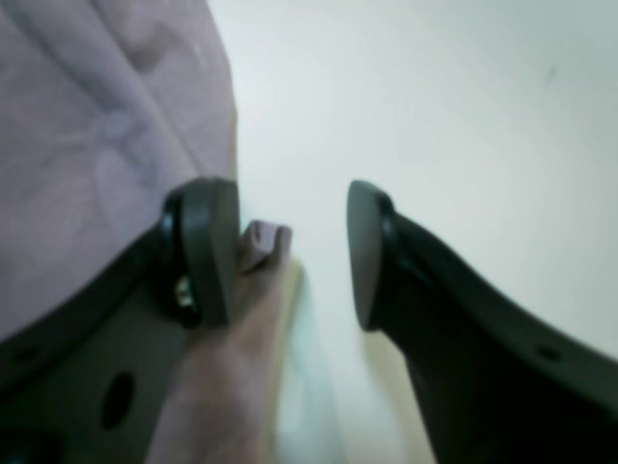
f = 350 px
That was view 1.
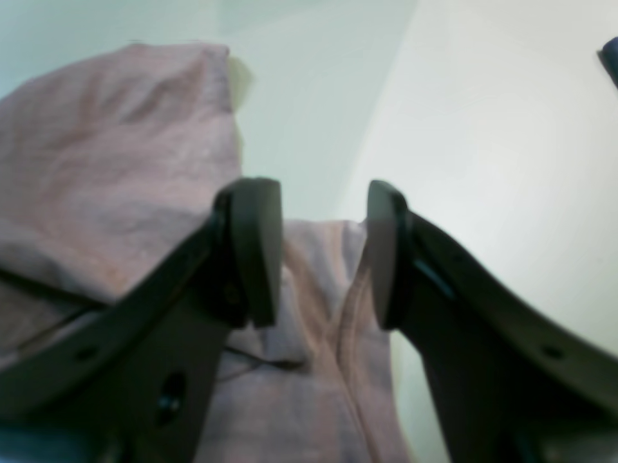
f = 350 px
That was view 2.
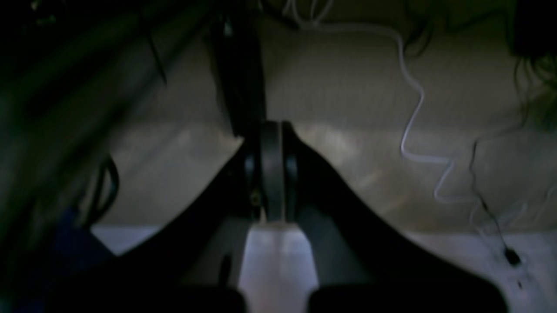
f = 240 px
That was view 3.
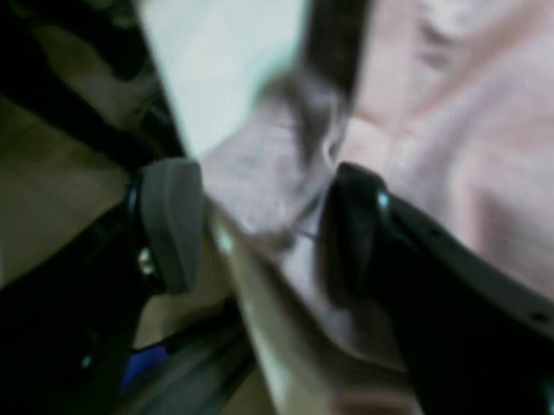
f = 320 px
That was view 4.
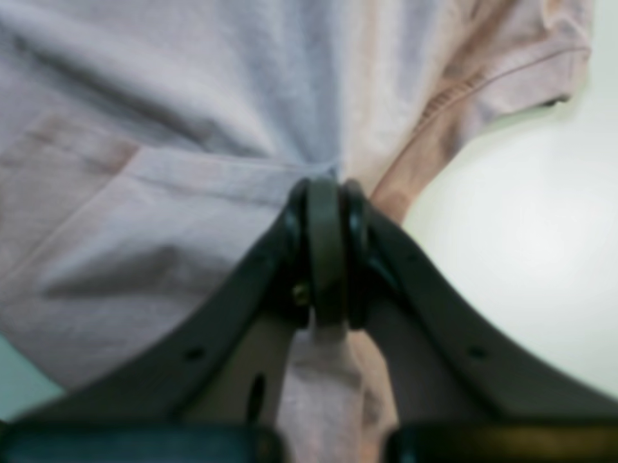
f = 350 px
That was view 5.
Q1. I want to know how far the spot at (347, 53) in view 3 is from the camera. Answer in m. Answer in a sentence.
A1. The z-distance from the camera to the spot at (347, 53) in view 3 is 0.615 m.

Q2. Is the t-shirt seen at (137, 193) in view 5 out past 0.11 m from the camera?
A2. yes

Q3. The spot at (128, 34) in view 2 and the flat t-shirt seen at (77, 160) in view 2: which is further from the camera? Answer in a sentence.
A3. Of the spot at (128, 34) in view 2 and the flat t-shirt seen at (77, 160) in view 2, the camera is farther from the spot at (128, 34) in view 2.

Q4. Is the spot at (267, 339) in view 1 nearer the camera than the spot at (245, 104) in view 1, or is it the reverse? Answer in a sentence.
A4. Depth-wise, of the spot at (267, 339) in view 1 and the spot at (245, 104) in view 1, the nearer is the spot at (267, 339) in view 1.

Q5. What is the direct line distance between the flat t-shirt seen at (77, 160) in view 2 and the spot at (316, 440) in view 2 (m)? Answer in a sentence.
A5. Measured point to point, the flat t-shirt seen at (77, 160) in view 2 and the spot at (316, 440) in view 2 are 0.194 m apart.

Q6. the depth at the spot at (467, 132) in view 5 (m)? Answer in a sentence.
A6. The distance between the lens and the spot at (467, 132) in view 5 is 0.156 m.

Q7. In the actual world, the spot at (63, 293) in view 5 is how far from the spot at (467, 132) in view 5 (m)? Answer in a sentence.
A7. Measured in 3D, the distance from the spot at (63, 293) in view 5 to the spot at (467, 132) in view 5 is 0.189 m.

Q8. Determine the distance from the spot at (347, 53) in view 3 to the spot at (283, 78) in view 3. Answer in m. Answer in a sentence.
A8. The Euclidean distance from the spot at (347, 53) in view 3 to the spot at (283, 78) in view 3 measures 0.178 m.

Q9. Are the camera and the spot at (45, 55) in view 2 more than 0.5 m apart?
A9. no

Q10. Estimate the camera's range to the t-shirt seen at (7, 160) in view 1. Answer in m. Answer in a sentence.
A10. The distance between the camera and the t-shirt seen at (7, 160) in view 1 comes out to 0.139 m.

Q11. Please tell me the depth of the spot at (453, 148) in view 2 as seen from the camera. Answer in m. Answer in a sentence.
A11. From where the picture was taken, the spot at (453, 148) in view 2 is about 0.238 m away.

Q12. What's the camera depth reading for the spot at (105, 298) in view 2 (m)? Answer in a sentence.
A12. Looking through the camera, the spot at (105, 298) in view 2 is about 0.168 m away.

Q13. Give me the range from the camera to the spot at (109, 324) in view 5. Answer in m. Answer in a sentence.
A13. The spot at (109, 324) in view 5 has a depth from the camera of 0.155 m.

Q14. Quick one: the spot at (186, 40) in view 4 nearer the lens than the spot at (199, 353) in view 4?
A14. yes

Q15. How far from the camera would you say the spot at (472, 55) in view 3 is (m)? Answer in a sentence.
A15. The depth of the spot at (472, 55) in view 3 is 0.606 m.

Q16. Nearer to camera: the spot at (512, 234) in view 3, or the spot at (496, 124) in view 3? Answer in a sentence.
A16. Out of the spot at (512, 234) in view 3 and the spot at (496, 124) in view 3, closest to the camera is the spot at (496, 124) in view 3.

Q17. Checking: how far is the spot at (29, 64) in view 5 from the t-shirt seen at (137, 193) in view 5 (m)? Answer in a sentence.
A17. The straight-line distance between the spot at (29, 64) in view 5 and the t-shirt seen at (137, 193) in view 5 is 0.079 m.

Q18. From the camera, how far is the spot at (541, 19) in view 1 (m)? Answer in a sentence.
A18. From the lens, the spot at (541, 19) in view 1 is about 0.185 m away.

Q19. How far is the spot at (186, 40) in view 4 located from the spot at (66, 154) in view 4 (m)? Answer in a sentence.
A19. Going straight from the spot at (186, 40) in view 4 to the spot at (66, 154) in view 4 covers 1.223 m.

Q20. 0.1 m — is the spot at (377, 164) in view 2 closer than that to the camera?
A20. no

